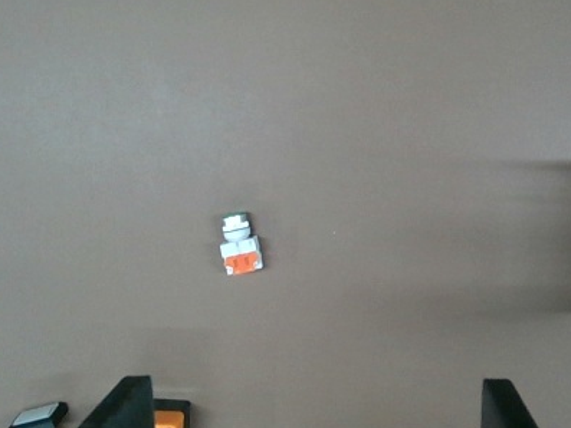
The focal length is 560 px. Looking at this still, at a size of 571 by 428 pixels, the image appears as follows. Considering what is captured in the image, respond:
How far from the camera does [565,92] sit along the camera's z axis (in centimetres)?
58.1

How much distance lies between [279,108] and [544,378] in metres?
0.427

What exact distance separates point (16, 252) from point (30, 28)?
239 millimetres

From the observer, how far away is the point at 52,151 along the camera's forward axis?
0.625m

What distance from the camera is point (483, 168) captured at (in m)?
0.595

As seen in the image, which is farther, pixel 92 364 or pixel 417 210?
pixel 92 364

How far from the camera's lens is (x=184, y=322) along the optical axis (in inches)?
24.87

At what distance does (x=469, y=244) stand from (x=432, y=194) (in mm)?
71

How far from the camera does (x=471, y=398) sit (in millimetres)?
617

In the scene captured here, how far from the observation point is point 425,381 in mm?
619

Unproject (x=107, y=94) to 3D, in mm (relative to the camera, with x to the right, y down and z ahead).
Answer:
(-188, -129, 616)

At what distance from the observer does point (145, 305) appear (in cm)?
63.3

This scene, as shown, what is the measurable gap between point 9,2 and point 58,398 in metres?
0.429

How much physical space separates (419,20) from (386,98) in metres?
0.092

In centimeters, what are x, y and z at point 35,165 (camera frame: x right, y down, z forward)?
(-26.4, -5.2, 62.8)

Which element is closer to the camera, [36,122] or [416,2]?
[416,2]

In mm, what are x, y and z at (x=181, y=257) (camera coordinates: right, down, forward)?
(-110, 47, 626)

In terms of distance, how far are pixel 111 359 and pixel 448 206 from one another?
407mm

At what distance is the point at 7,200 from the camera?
63.3cm

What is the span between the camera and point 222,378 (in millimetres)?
634
